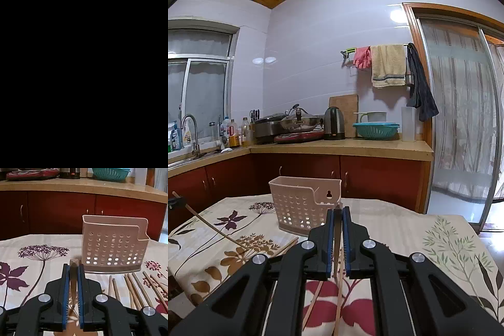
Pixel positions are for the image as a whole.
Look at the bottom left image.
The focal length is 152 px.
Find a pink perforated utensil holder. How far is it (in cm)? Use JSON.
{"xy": [114, 251], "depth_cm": 37.5}
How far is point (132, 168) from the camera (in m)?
1.113
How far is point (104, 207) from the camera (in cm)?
72.6
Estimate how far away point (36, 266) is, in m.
0.421
